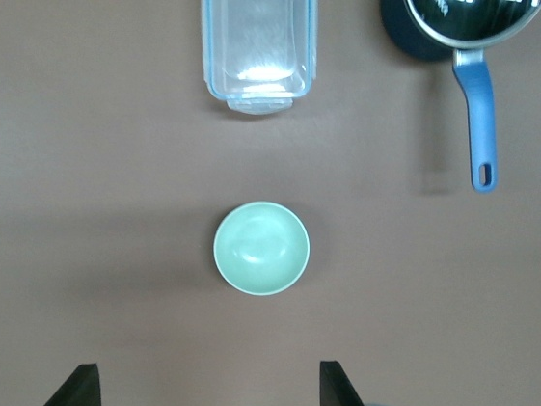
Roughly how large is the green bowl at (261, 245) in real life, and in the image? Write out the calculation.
Physical size ≈ 13.6 cm
Opposite edges: (214, 248), (309, 248)
Apparent size = 309 − 214 = 95 px
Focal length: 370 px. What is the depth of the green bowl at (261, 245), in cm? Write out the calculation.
Distance = focal length × physical size ÷ apparent size = 370 × 13.6 ÷ 95 = 53.0 cm
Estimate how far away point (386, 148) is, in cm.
54.7
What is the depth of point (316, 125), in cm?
54.2
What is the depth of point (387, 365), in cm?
61.1
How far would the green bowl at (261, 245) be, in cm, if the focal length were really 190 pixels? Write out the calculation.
Distance = focal length × physical size ÷ apparent size = 190 × 13.6 ÷ 95 = 27.2 cm
